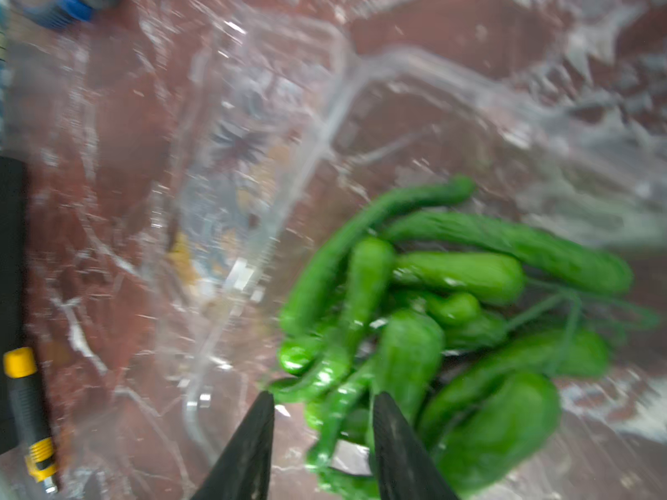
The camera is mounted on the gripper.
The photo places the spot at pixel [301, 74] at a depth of 16.3 cm.
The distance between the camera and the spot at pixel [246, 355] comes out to 18.7 cm.
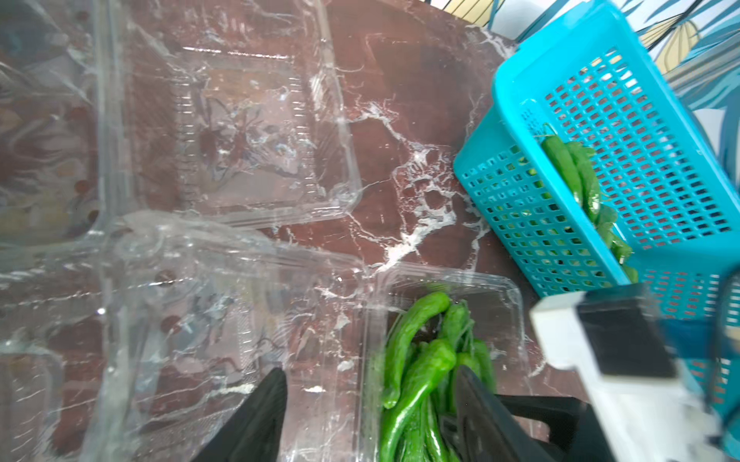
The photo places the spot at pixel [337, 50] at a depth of 26.9 cm.
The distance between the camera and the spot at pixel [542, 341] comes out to 14.4 cm.
